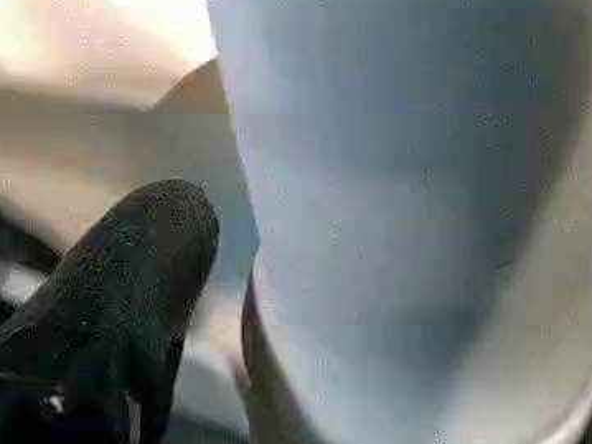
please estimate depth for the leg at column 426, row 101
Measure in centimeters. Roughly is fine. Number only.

5

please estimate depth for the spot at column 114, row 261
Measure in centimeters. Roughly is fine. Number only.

8

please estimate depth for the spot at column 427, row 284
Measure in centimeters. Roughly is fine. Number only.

6

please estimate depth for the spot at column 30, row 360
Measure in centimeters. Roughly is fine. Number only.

6

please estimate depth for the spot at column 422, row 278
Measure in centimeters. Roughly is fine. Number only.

6

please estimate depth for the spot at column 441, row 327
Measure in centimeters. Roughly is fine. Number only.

7

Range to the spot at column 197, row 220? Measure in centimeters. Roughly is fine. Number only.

9

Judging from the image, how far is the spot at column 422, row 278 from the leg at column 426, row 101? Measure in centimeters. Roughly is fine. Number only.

2

